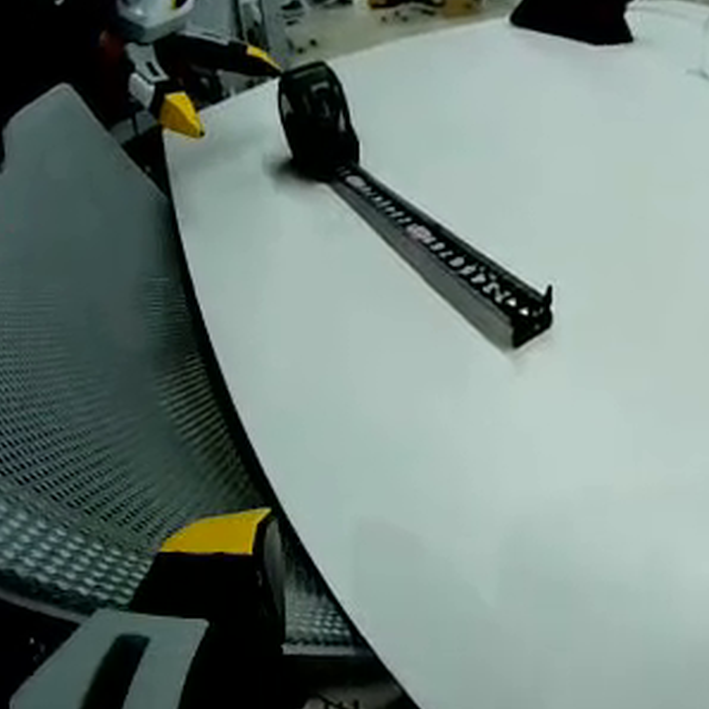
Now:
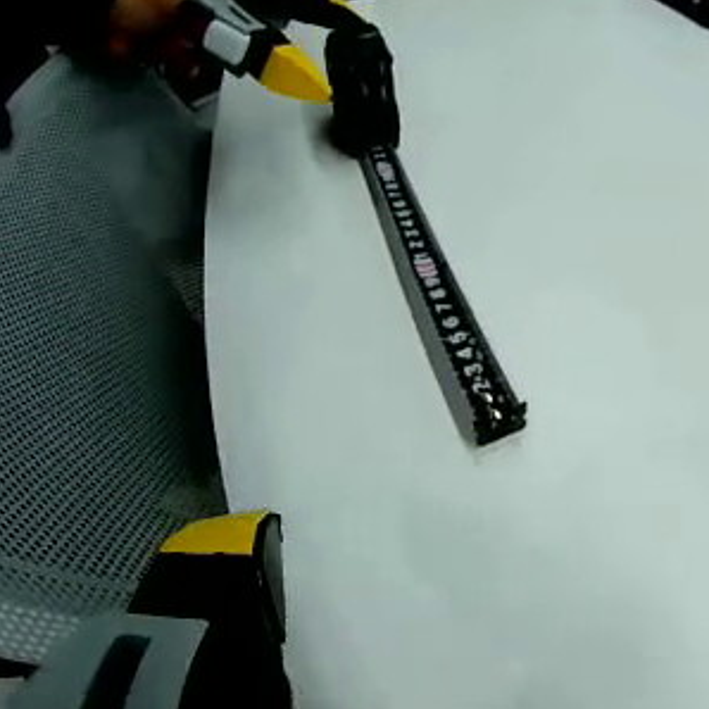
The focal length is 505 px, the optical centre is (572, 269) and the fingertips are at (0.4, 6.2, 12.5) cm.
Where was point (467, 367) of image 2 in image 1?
[485, 287]
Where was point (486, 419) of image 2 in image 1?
[518, 317]
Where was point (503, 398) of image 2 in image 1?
[526, 298]
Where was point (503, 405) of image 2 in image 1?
[529, 303]
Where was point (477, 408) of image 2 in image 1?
[506, 311]
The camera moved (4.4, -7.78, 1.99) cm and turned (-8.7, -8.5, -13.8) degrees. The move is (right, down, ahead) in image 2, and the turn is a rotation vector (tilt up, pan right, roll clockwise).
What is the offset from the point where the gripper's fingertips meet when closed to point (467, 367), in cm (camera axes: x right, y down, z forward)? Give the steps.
Same point in image 1: (485, 287)
Lens distortion: small
With the camera's turn undone = (485, 287) rotated by (8.7, 8.5, 13.8) degrees = (567, 199)
Parallax in y = 199 - 367 = -168 px
Pixels from centre = 199 - 269 = -70 px
Depth = (focal length × move down - pixels from centre × move ahead) / parallax = (505 × (-7.78) - (-70) × 1.99) / (-168) = (-3928.9 - (-139.3)) / (-168) = -3789.6 / (-168) = 22.6 cm
Right of the camera ≈ -4.8 cm
Down from the camera ≈ 4.5 cm
Offset = (right, down, depth) - fingertips = (-4.8, 4.5, 22.6) - (0.4, 6.2, 12.5) = (-5.2, -1.7, 10.1) cm
Between the fingers? no
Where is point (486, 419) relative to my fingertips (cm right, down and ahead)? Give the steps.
Same point in image 1: (518, 317)
Lens distortion: small
With the camera's turn undone = (518, 317) rotated by (8.7, 8.5, 13.8) degrees = (592, 235)
Parallax in y = 235 - 419 = -184 px
Pixels from centre = 235 - 269 = -34 px
Depth = (focal length × move down - pixels from centre × move ahead) / parallax = (505 × (-7.78) - (-34) × 1.99) / (-184) = (-3928.9 - (-67.66)) / (-184) = -3861.24 / (-184) = 21.0 cm
Right of the camera ≈ -3.7 cm
Down from the camera ≈ 6.5 cm
Offset = (right, down, depth) - fingertips = (-3.7, 6.5, 21.0) - (0.4, 6.2, 12.5) = (-4.1, 0.3, 8.5) cm
Between the fingers? no
